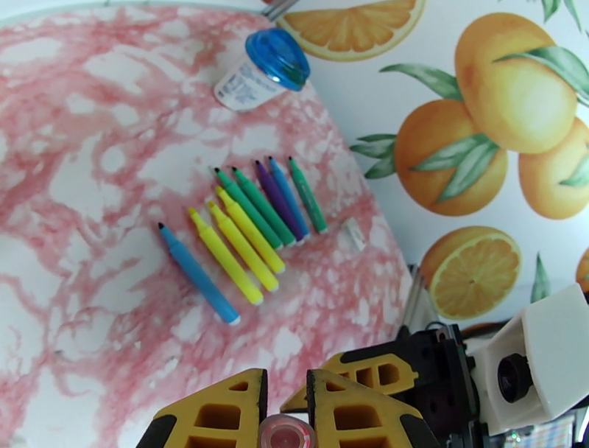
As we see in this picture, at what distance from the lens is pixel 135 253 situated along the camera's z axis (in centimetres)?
25.2

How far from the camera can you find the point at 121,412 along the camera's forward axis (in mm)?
191

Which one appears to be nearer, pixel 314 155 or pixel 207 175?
pixel 207 175

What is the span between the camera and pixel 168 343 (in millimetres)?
249

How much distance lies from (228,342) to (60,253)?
7.24 inches

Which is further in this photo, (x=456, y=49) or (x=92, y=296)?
(x=456, y=49)

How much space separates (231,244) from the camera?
333 millimetres

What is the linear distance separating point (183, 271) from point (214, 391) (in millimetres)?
226

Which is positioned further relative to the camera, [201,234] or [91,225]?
[201,234]

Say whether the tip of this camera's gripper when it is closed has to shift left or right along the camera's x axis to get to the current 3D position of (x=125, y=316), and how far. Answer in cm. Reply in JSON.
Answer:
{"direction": "left", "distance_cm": 13.9}

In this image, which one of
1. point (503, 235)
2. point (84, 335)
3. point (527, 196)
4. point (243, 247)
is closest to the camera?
point (84, 335)

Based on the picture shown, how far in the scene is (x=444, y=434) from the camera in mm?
113

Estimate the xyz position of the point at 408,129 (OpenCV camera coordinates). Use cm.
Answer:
(26.3, -21.6, 61.8)

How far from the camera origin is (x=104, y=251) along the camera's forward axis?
0.756ft

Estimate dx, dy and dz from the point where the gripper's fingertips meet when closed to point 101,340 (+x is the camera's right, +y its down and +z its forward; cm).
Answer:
(-15.3, 4.2, 11.3)

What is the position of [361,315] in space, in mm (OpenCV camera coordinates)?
(120, 140, 487)

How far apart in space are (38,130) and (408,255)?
0.784 m

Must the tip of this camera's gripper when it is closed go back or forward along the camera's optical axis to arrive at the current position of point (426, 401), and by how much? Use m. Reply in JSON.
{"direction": "forward", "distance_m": 0.044}

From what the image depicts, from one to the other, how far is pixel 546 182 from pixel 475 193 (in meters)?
0.186

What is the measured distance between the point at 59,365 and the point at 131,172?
18.9 centimetres

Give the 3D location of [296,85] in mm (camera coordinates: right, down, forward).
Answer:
(10, -174, 354)

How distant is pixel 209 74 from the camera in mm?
388

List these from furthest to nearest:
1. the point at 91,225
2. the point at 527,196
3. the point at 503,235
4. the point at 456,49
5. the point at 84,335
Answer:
the point at 503,235 > the point at 527,196 > the point at 456,49 > the point at 91,225 > the point at 84,335

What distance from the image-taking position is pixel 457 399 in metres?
0.116

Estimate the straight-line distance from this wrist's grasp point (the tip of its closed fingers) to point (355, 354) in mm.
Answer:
57

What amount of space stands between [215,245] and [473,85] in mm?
579

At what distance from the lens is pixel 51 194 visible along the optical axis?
0.660ft
